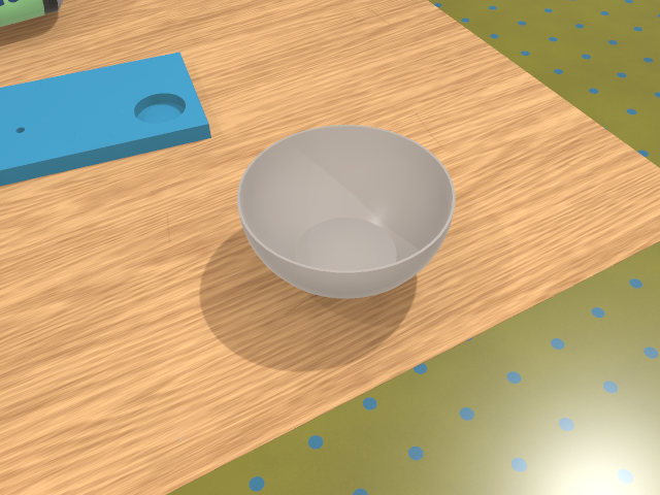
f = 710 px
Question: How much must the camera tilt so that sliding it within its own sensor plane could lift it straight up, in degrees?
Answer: 47

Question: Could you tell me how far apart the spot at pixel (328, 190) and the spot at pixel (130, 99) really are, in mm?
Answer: 129

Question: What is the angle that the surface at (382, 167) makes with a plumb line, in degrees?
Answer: 26

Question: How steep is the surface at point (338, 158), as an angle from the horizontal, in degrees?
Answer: 68

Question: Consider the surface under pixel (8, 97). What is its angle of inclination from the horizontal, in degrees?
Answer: 0

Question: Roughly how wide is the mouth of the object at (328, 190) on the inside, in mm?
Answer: 83

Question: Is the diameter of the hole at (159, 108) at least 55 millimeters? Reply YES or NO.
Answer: NO

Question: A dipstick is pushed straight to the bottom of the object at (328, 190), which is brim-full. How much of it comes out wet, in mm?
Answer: 36

